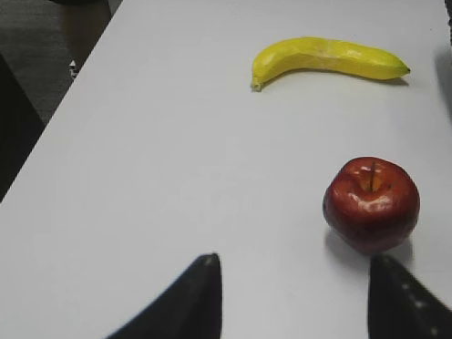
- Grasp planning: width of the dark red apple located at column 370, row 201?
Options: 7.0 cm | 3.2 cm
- 7.0 cm
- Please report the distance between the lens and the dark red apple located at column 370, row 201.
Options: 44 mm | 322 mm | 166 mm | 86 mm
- 322 mm
